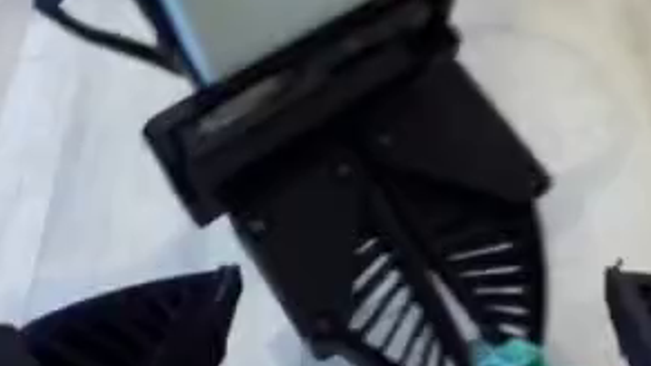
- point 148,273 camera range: 41.0 centimetres
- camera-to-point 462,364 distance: 24.2 centimetres
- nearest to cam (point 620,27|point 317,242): point 317,242
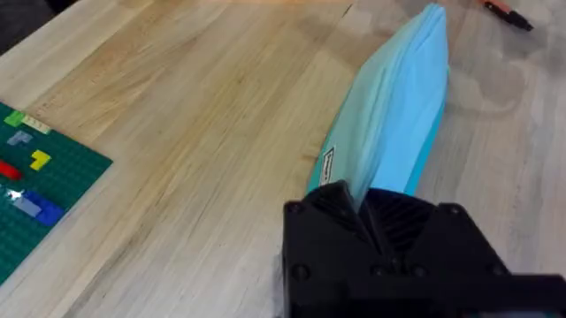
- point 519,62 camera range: 35.2 centimetres
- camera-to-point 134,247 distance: 25.6 centimetres
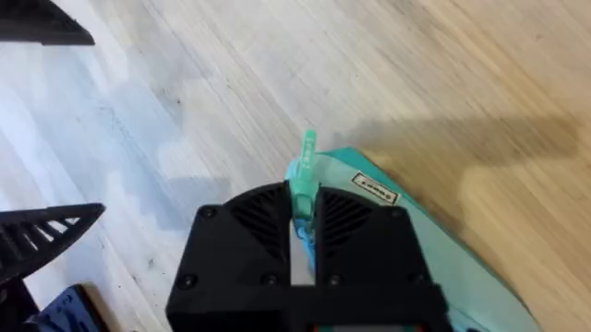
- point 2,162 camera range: 38.9 centimetres
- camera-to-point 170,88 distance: 32.3 centimetres
